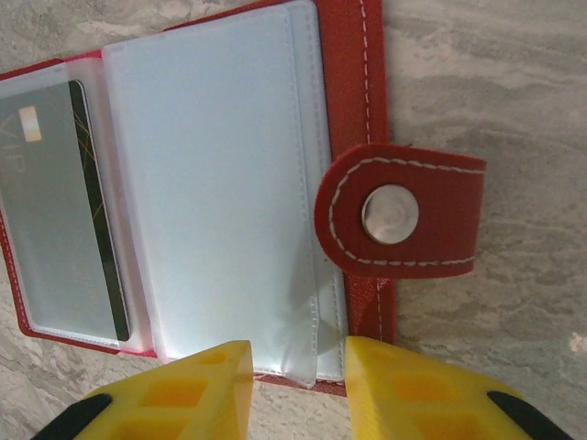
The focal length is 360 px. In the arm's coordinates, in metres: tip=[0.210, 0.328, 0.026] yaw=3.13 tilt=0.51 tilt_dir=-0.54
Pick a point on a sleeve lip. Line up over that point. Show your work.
Sleeve lip: pixel (287, 352)
Where the gripper would land: (311, 340)
Error right in the picture ≈ -0.008 m
Error up in the picture ≈ -0.005 m
Picture right, in the arm's axes = (cos(yaw), sin(yaw)) = (cos(3.13), sin(3.13)) = (-1.000, 0.012)
Picture up, in the arm's axes = (-sin(yaw), cos(yaw)) = (-0.012, -1.000)
Move = error right × picture right + error up × picture up = -0.008 × (-1.000, 0.012) + (-0.005) × (-0.012, -1.000) = (0.008, 0.005) m
New position = tip + move = (0.210, 0.328) + (0.008, 0.005) = (0.218, 0.333) m
Distance to move = √(0.008² + 0.005²) = 0.009 m
Lined up already (within 0.02 m)? 0.009 < 0.02, so yes
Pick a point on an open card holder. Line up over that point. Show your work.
Open card holder: pixel (354, 55)
Where the gripper would land: (311, 340)
Error right in the picture ≈ 0.012 m
Error up in the picture ≈ 0.074 m
Picture right, in the arm's axes = (cos(yaw), sin(yaw)) = (cos(3.13), sin(3.13)) = (-1.000, 0.012)
Picture up, in the arm's axes = (-sin(yaw), cos(yaw)) = (-0.012, -1.000)
Move = error right × picture right + error up × picture up = 0.012 × (-1.000, 0.012) + 0.074 × (-0.012, -1.000) = (-0.013, -0.074) m
New position = tip + move = (0.210, 0.328) + (-0.013, -0.074) = (0.197, 0.254) m
Distance to move = √((-0.013)² + (-0.074)²) = 0.075 m
Lined up already (within 0.02 m)? 0.075 ≥ 0.02, so no
